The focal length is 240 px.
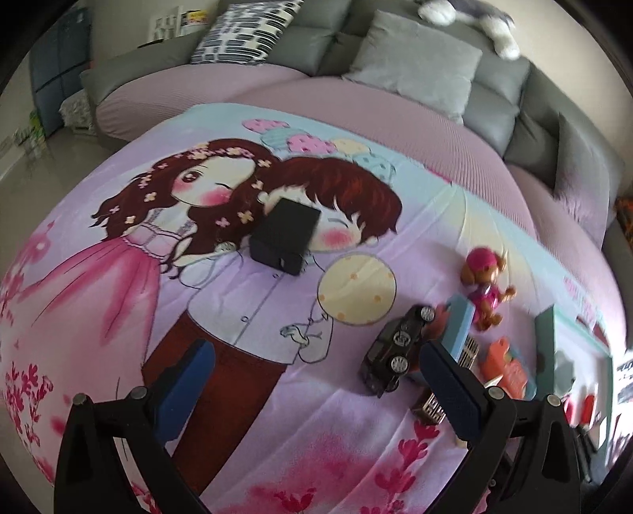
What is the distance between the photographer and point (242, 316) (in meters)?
0.159

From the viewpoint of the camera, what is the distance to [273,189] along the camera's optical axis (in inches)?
8.87

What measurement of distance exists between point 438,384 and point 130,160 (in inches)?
14.95

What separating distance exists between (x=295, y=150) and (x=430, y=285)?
0.216m

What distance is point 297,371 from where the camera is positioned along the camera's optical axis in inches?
5.73

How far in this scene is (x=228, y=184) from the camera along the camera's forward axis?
0.220 meters

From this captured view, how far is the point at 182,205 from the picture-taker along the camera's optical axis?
198mm

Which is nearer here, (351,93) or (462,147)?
(462,147)

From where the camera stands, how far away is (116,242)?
0.163 meters

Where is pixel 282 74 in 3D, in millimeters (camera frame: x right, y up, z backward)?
(-112, 679, -621)

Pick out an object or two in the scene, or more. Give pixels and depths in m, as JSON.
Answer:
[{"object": "black toy car", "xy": [396, 348], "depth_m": 0.137}, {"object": "black box", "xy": [285, 237], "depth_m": 0.171}]

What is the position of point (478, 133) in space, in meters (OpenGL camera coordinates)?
(0.591, 0.504, -0.622)

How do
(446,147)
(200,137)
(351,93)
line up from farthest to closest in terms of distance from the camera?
(351,93), (446,147), (200,137)

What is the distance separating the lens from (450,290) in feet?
0.655

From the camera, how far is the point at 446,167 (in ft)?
1.186

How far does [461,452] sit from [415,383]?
7.6 centimetres

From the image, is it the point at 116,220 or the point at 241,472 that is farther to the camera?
the point at 116,220

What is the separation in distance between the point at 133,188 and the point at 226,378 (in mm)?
224
